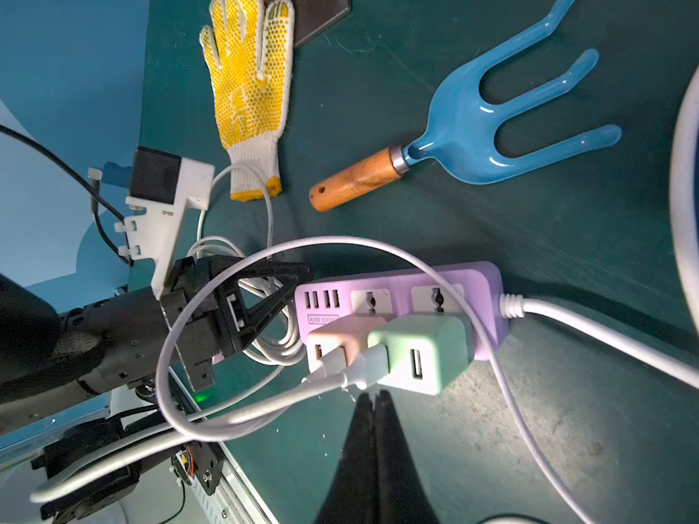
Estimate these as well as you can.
Taking the green charger at 424,353 as the reference, the purple power strip at 403,286 is farther away by 5 cm.
Taking the surface at 451,320 as the reference, the surface at 137,196 is farther away by 4 cm.
Taking the surface at 573,223 as the reference, the surface at 50,176 is farther away by 32 cm.
Taking the surface at 533,169 as the reference, the surface at 513,464 is farther away by 3 cm.
The depth at the pink charger at 333,336 is 17 cm.
The estimated depth of the surface at 516,465 from the camera is 19 cm.
Taking depth into account, the pink charger at 333,336 and the surface at 451,320 are 7 cm apart.
